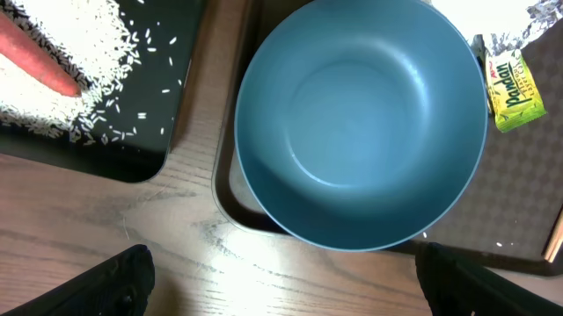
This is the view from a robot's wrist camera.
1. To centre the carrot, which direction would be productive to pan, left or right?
Left.
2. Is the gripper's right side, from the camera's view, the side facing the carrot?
No.
